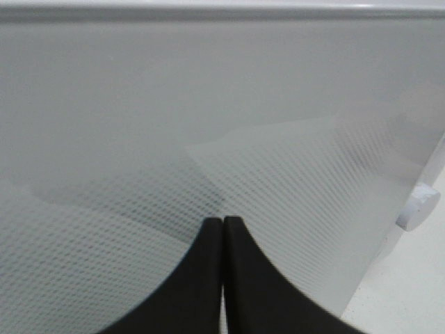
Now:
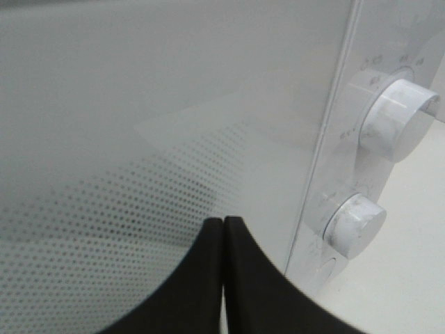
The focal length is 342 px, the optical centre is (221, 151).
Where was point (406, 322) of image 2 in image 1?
[435, 303]
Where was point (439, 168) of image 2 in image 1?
out of view
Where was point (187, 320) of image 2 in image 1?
on the gripper
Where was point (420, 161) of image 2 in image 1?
out of view
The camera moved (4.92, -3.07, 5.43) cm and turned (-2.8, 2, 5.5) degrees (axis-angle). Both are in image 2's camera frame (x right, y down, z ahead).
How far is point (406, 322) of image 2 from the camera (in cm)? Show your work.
In image 1: (435, 303)
Lens distortion: small
Corrected for the turn = (435, 303) rotated by (2.8, -2, -5.5) degrees = (427, 261)
Shift in y = 261 − 322 = -61 px
Pixels from centre = 261 − 151 = 110 px
Depth = (focal length × move down − pixels from centre × move ahead) ÷ shift = (342 × (-3.07) − 110 × 5.43) ÷ (-61) = (-1049.94 − 597.3) ÷ (-61) = -1647.24 ÷ (-61) = 27.0 cm
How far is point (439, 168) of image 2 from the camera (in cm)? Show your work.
In image 1: out of view, so can't triangulate
Depth ≈ 42.6 cm
